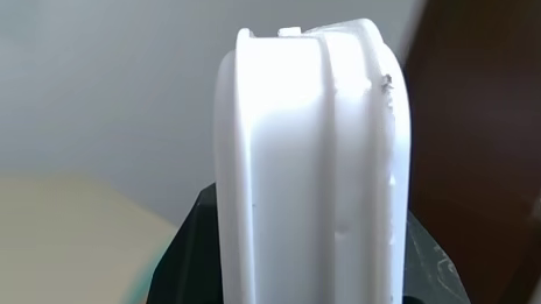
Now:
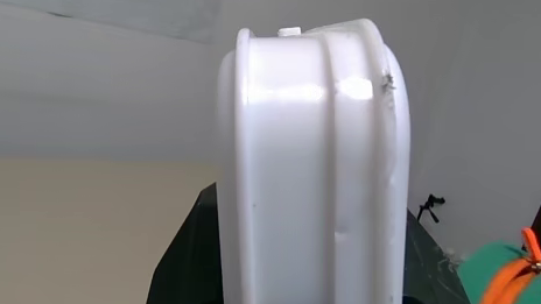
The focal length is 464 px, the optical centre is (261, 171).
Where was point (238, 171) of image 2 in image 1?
moved
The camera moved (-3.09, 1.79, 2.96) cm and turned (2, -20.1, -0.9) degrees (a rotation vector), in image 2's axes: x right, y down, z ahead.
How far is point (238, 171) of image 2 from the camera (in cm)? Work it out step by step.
Same point in image 1: it moved, so can't triangulate
Estimated depth ~ 6.6 cm
